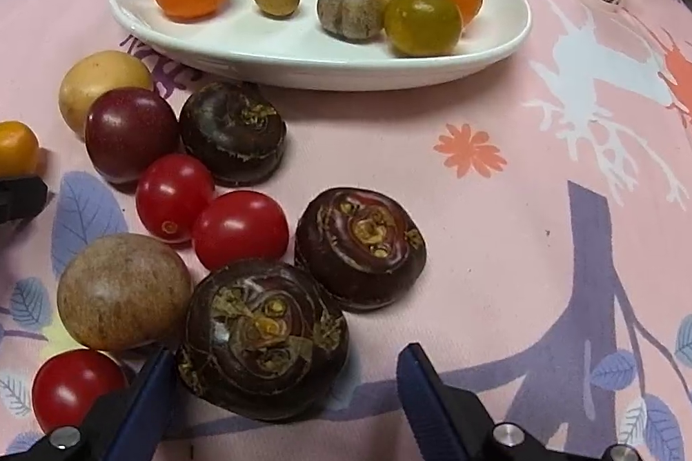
**Would the dark brown fruit at (265, 340) have to move rightward in the image to sit directly above or below the yellow-orange tomato at (1, 150)? Return JSON.**
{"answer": "no"}

**If the dark brown fruit at (265, 340) were nudged slightly to the left from the camera's view, would the dark brown fruit at (265, 340) and the yellow-orange tomato at (1, 150) end up closer together or further apart? Return JSON.**
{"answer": "closer together"}

